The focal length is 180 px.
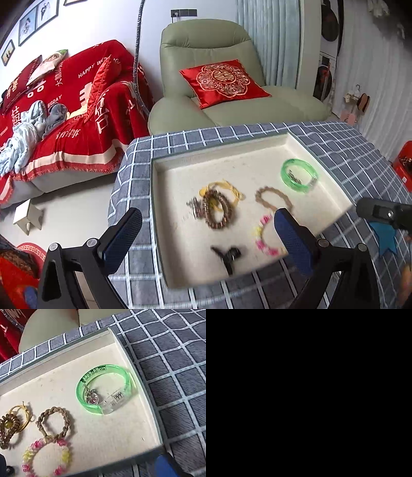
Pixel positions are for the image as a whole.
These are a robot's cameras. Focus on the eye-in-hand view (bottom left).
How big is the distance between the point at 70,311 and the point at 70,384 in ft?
1.766

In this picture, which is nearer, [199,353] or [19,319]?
[199,353]

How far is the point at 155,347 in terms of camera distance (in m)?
0.267

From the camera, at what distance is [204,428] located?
172mm

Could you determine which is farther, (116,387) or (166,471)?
(116,387)

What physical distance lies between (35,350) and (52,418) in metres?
0.217

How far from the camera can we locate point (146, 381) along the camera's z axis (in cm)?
23.6

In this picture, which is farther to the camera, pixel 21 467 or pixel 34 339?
pixel 34 339

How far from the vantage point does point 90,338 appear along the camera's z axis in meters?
0.289

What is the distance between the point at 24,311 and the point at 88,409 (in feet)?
3.567

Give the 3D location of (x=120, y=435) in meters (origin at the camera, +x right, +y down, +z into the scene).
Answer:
(0.021, 0.049, 0.201)

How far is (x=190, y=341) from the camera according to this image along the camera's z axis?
0.248m

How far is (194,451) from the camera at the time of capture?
16.3 cm

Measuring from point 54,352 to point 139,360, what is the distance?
14.4 cm

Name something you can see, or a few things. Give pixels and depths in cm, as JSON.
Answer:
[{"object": "cream-lined tray", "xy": [143, 392], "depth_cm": 19.4}]

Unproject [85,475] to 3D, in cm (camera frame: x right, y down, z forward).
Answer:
(-1.6, 8.4, 16.8)

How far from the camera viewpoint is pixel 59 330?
57.6 centimetres

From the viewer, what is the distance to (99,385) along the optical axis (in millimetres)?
256
